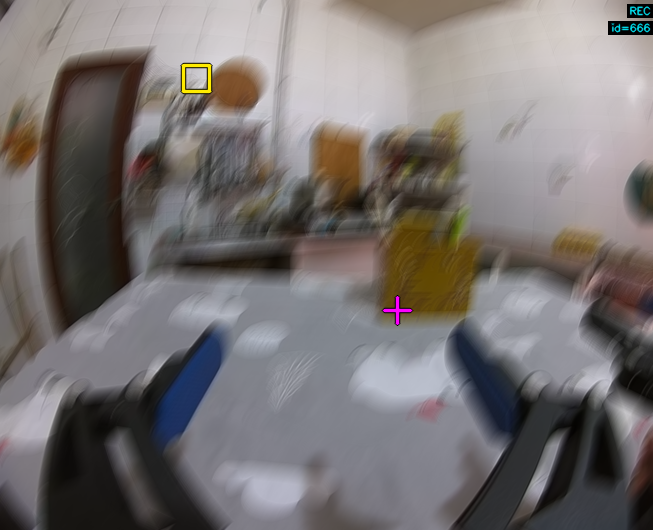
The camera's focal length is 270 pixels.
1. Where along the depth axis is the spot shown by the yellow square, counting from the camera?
1.23 m.
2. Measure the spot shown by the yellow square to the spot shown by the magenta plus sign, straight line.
1.70 m.
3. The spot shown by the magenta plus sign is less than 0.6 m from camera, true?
Yes.
